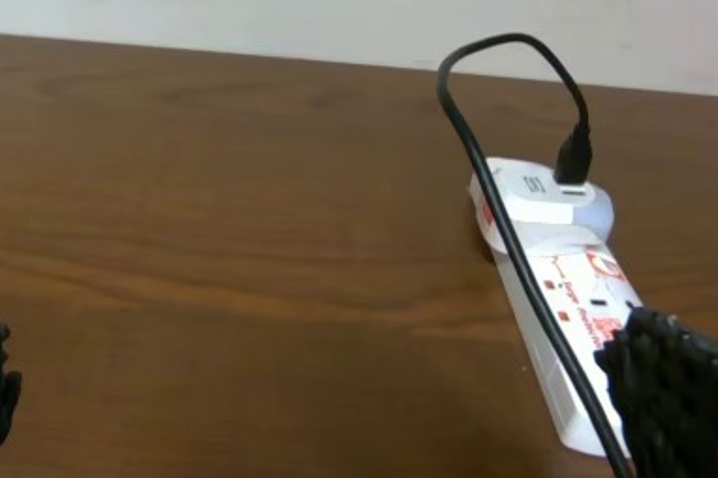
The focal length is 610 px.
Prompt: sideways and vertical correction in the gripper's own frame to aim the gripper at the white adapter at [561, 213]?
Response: Shift 156 millimeters right and 112 millimeters down.

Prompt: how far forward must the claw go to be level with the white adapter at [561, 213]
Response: Approximately 241 millimeters.

